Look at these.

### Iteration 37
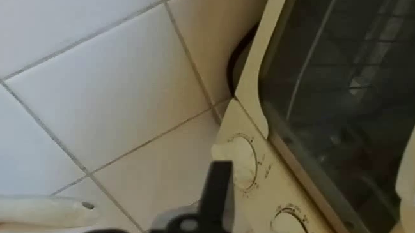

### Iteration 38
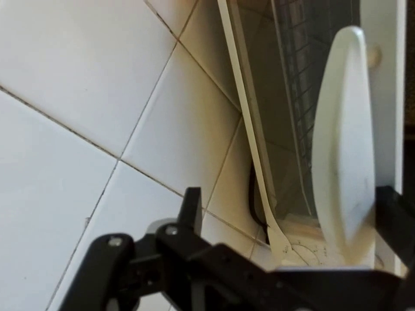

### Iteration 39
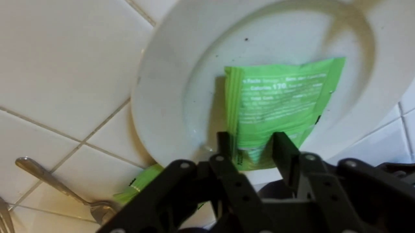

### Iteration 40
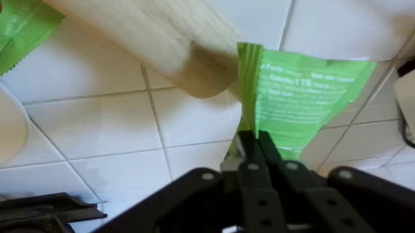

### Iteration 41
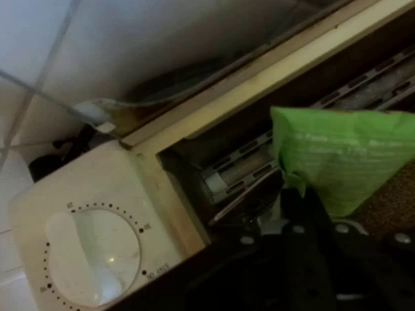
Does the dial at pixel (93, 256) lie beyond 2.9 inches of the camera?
Yes.
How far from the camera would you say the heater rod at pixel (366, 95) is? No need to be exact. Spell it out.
Ten inches.
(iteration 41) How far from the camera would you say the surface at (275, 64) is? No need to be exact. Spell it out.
Six inches.
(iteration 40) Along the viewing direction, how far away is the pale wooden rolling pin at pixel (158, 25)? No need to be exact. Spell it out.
Six inches.
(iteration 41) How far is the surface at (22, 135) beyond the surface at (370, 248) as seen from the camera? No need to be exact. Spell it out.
Three inches.
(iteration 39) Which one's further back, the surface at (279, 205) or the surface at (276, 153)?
The surface at (276, 153).
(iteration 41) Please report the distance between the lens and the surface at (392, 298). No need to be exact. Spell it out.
Three inches.
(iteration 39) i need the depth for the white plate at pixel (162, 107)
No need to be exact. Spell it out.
Six inches.
